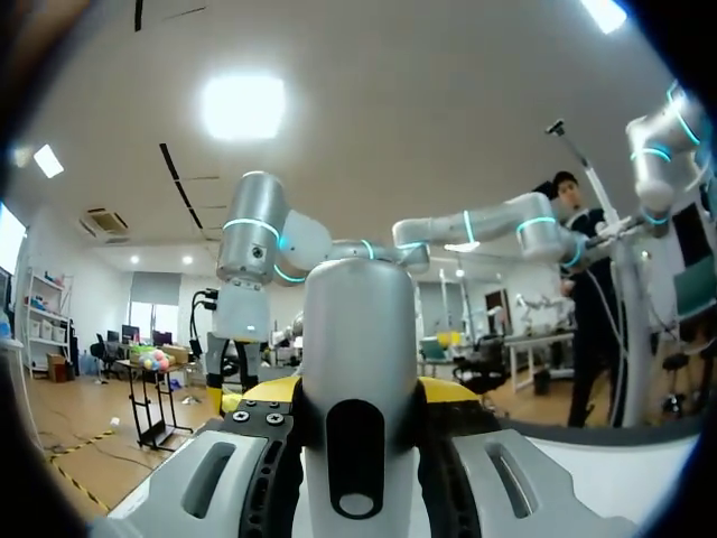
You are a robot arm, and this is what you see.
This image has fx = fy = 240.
depth to pixel (193,215) (meters): 2.56
pixel (280,110) depth from viewpoint (meters): 1.46
camera proximity pixel (476,110) vs pixel (512,359): pixel (476,110)
range to pixel (282,224) (meters): 0.38
proximity winner pixel (478,386) vs pixel (193,148): pixel (193,148)
est. distance pixel (478,386) to pixel (280,110) (meters): 3.09
